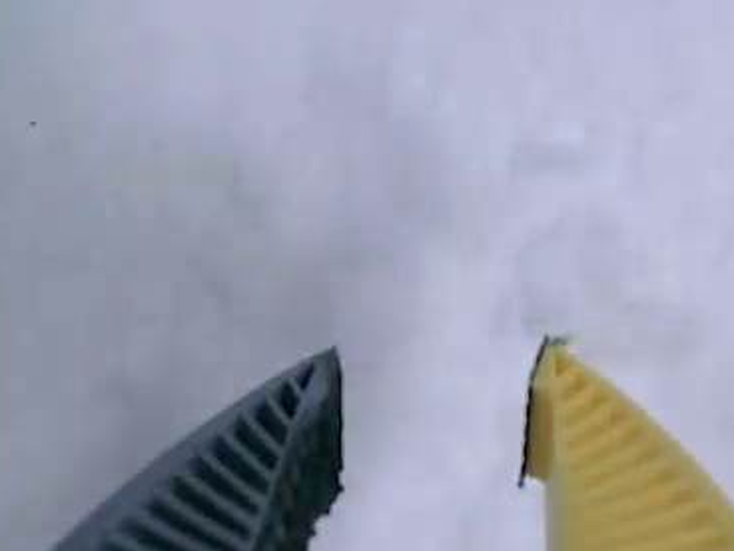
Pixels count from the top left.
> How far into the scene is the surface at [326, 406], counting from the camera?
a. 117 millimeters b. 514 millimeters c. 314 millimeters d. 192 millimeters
a
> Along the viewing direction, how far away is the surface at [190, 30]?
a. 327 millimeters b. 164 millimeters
b
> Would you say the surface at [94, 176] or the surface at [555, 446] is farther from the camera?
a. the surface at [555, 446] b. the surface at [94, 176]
b
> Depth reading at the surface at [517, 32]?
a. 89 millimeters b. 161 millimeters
b
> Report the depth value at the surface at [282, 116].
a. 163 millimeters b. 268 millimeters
a
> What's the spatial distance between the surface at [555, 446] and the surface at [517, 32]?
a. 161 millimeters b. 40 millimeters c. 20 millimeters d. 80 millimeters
d
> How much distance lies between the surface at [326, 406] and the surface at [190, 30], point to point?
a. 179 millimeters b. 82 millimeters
b
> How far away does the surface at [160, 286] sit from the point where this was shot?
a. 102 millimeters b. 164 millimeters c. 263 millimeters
b
